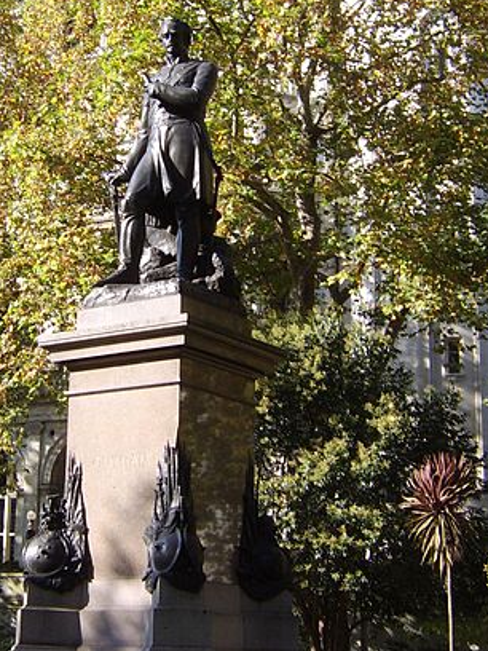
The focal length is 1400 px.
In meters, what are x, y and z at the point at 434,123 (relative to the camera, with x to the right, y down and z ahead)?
(3.61, -3.82, 26.44)

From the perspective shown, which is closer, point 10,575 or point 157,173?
point 157,173

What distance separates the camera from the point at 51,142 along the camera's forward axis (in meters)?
25.8

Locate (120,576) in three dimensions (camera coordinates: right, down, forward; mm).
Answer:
(-986, 1997, 11202)

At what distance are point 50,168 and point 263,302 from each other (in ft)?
22.7

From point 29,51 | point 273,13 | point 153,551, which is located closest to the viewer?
point 153,551

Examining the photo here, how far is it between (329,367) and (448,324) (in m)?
3.74

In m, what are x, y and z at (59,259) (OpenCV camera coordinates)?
(-3.21, -1.15, 24.21)

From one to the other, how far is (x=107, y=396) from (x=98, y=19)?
17514 millimetres

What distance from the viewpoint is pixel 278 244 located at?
29119 millimetres

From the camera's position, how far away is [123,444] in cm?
1142

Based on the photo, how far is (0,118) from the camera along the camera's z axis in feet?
104

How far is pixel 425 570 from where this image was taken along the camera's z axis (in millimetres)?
28352

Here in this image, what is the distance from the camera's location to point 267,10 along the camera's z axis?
25278 mm

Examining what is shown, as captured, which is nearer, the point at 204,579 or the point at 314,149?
the point at 204,579

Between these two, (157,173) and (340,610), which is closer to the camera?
(157,173)

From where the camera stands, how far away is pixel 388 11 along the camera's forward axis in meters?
27.7

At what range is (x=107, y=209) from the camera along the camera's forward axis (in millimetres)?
26569

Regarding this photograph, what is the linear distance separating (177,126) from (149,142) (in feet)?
1.08

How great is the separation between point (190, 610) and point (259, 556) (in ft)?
3.46

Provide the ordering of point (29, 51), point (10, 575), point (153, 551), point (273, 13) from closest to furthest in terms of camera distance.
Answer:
1. point (153, 551)
2. point (273, 13)
3. point (29, 51)
4. point (10, 575)

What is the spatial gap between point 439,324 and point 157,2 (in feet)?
35.4

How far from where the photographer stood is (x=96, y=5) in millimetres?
27757
